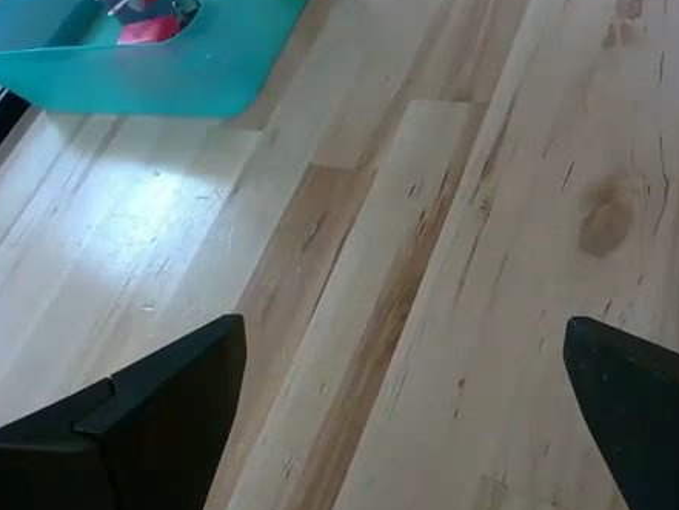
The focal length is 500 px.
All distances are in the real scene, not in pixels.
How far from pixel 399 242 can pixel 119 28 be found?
366 millimetres

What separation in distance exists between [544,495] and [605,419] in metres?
0.09

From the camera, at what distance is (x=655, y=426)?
0.07 meters

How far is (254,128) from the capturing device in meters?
0.31

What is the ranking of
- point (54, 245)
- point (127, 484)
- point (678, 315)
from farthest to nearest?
point (54, 245) → point (678, 315) → point (127, 484)

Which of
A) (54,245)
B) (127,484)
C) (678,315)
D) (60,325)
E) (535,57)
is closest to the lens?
(127,484)

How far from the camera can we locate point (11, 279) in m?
0.34

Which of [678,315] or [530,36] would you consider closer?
[678,315]

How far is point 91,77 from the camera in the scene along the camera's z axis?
13.23 inches

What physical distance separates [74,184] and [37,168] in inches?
2.23

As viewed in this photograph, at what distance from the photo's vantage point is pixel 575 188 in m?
0.21

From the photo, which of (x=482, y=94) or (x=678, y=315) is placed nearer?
(x=678, y=315)

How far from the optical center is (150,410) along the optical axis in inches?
2.69

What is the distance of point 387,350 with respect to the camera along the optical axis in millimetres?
209

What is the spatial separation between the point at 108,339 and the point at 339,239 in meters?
0.14

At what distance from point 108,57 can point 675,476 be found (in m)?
0.34

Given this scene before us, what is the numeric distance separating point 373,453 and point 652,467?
0.423 ft

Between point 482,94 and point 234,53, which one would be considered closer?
point 482,94

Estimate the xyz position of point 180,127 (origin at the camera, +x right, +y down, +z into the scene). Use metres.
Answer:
(-0.108, -0.087, 0.344)

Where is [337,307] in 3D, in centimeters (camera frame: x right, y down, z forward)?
(0.0, 2.4, 22.9)

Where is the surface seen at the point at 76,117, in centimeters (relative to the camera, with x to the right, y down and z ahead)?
(-21.2, -11.1, 40.9)

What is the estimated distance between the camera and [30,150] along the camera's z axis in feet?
1.35

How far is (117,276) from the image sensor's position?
11.74 inches
